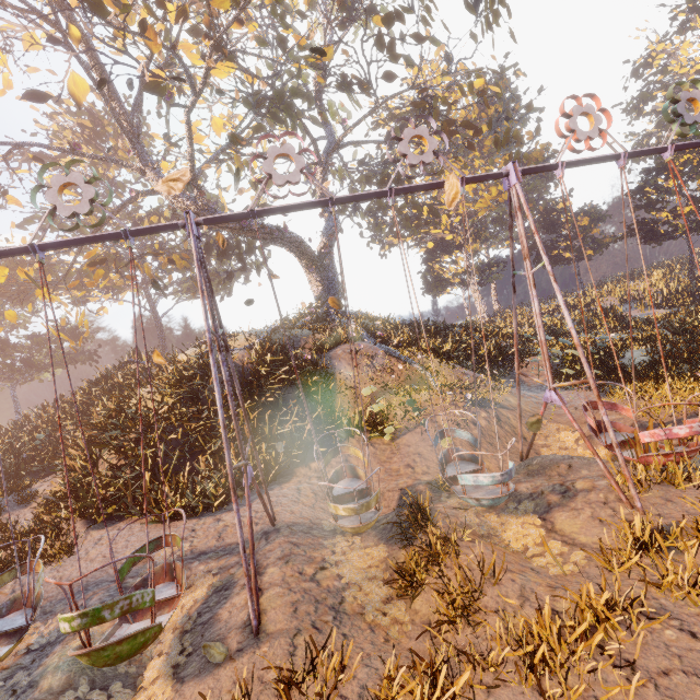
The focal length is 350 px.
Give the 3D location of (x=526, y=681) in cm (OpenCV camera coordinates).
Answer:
(173, 326, 343)

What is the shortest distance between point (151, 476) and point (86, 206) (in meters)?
7.64

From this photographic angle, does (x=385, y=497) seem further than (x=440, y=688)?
Yes

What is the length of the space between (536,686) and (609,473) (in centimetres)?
384

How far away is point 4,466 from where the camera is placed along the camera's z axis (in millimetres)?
15867

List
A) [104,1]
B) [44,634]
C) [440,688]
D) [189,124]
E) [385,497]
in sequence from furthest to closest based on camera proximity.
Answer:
[189,124], [104,1], [385,497], [44,634], [440,688]

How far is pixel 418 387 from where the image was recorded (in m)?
12.8

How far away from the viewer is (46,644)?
588 cm

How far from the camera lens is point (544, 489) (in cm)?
689

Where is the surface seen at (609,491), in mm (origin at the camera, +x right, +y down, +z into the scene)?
(4529, 2469, 6102)

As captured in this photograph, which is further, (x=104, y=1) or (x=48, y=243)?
(x=104, y=1)

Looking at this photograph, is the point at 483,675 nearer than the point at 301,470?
Yes

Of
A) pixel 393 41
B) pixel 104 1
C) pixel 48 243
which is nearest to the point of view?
pixel 48 243

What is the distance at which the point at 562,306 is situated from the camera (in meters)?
6.14

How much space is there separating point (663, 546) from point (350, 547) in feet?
15.7

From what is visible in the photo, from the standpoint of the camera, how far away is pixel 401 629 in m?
5.02

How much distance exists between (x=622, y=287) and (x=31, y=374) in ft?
205

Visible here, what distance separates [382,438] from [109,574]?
23.3ft

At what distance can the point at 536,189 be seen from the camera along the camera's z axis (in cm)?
3872

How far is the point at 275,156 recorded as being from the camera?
6145 mm

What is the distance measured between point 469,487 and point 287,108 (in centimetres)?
1841

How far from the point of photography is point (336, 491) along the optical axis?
7.77 meters

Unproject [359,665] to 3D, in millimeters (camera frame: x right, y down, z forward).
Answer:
(104, 3541, 3928)
